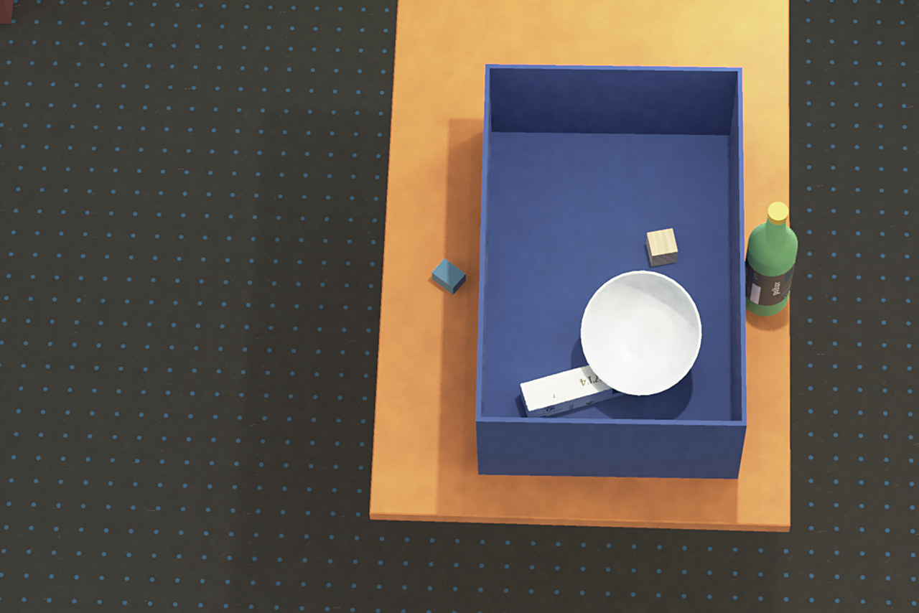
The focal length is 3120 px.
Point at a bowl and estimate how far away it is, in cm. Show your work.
Pixel: (641, 332)
Opposite edges: (641, 271), (641, 394)
Size in pixels = 394 - 271 = 123 px
Real size: about 18.9 cm
Distance from the camera = focal length * real size / size in pixels = 3120 * 18.9 / 123 = 479.4 cm
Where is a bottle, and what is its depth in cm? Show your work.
Pixel: (770, 263)
Opposite edges: (746, 254), (794, 262)
Size in pixels = sqrt((794 - 746)^2 + (262 - 254)^2) = 49 px
Real size: about 7.4 cm
Distance from the camera = focal length * real size / size in pixels = 3120 * 7.4 / 49 = 471.2 cm
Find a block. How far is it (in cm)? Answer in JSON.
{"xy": [661, 247], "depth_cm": 491.2}
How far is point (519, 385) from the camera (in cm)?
486.5
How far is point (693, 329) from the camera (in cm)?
478.1
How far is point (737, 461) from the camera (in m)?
4.730
